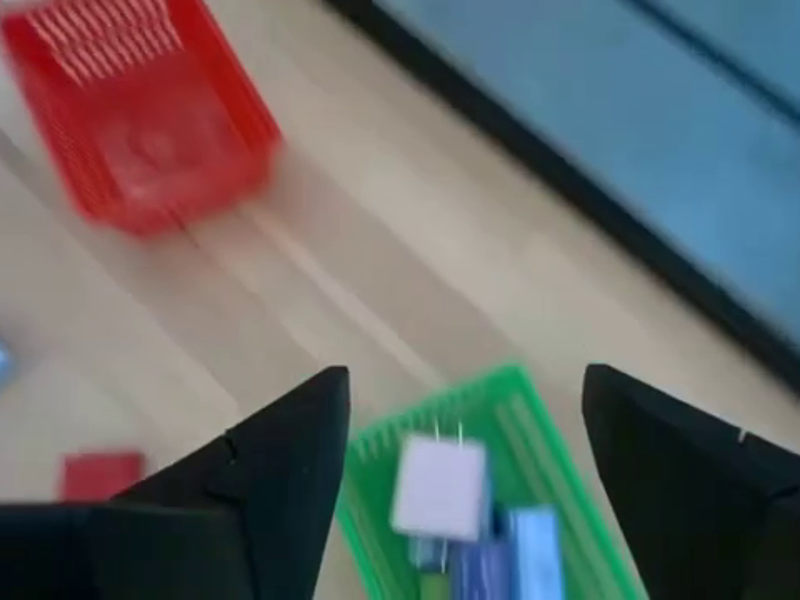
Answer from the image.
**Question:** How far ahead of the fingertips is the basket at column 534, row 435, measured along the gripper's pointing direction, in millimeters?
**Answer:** Only counting the approach direction, the basket at column 534, row 435 is forward of the fingertip plane by 138 millimeters.

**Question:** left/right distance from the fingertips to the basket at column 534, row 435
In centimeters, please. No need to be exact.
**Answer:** For the fingers to line up with the basket at column 534, row 435, the hand should shift 5 centimeters to the right.

